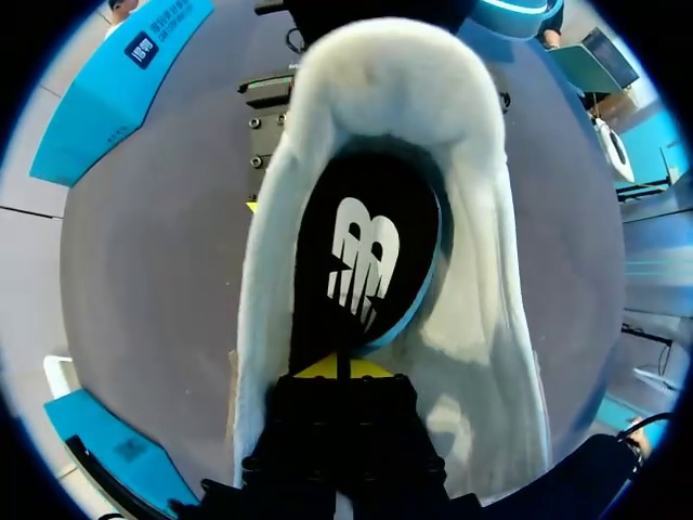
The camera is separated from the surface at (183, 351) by 14.8 cm.
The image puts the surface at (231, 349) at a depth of 14.6 cm.
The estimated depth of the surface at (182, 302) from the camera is 14.9 cm.
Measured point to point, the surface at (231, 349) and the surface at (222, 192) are 11.8 cm apart.
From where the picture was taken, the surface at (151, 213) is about 15.2 cm away.
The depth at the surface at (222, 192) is 14.9 cm.
